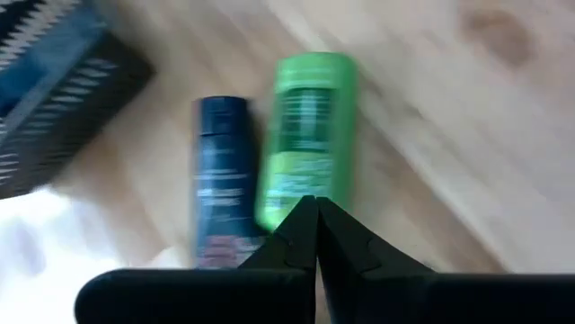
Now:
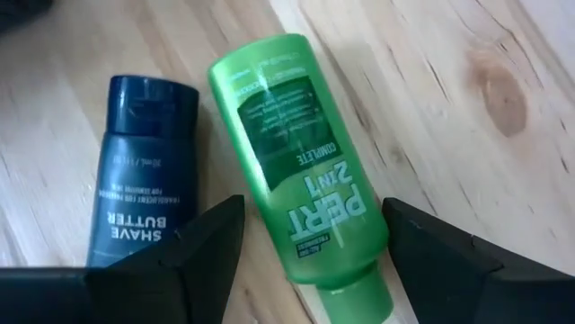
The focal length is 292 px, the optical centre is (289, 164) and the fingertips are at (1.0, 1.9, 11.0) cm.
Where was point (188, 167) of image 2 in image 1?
[250, 152]
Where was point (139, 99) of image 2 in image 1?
[213, 111]
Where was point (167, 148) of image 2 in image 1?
[235, 140]
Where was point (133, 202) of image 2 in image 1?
[220, 180]
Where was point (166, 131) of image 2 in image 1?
[232, 130]
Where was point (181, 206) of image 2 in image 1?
[249, 179]
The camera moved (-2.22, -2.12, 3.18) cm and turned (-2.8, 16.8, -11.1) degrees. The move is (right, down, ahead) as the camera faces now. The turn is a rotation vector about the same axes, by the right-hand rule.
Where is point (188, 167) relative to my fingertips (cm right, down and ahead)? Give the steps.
Same point in image 1: (250, 152)
Lens distortion: small
Without the rotation = (250, 152) rotated by (2.8, -16.8, 11.1) degrees = (162, 119)
Shift in y = 119 − 167 = -48 px
Pixels from centre = 119 − 164 = -45 px
Depth = (focal length × move down − pixels from centre × move ahead) ÷ shift = (292 × (-2.12) − (-45) × 3.18) ÷ (-48) = (-619.04 − (-143.1)) ÷ (-48) = -475.94 ÷ (-48) = 9.9 cm
Right of the camera = (x − centre x) × depth ÷ focal length = (188 − 289) × 9.9 ÷ 292 = -3.4 cm
Down from the camera = (y − centre y) × depth ÷ focal length = (167 − 164) × 9.9 ÷ 292 = 0.1 cm
From the fingertips = (right, down, depth) − fingertips = (-3.4, 0.1, 9.9) − (1.0, 1.9, 11.0) = (-4.4, -1.8, -1.1) cm
Between the fingers? no
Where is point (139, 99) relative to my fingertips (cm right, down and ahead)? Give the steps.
Same point in image 1: (213, 111)
Lens distortion: small
Without the rotation = (213, 111) rotated by (2.8, -16.8, 11.1) degrees = (125, 64)
Shift in y = 64 − 99 = -35 px
Pixels from centre = 64 − 164 = -100 px
Depth = (focal length × move down − pixels from centre × move ahead) ÷ shift = (292 × (-2.12) − (-100) × 3.18) ÷ (-35) = (-619.04 − (-318)) ÷ (-35) = -301.04 ÷ (-35) = 8.6 cm
Right of the camera = (x − centre x) × depth ÷ focal length = (139 − 289) × 8.6 ÷ 292 = -4.4 cm
Down from the camera = (y − centre y) × depth ÷ focal length = (99 − 164) × 8.6 ÷ 292 = -1.9 cm
From the fingertips = (right, down, depth) − fingertips = (-4.4, -1.9, 8.6) − (1.0, 1.9, 11.0) = (-5.4, -3.8, -2.4) cm
Between the fingers? no
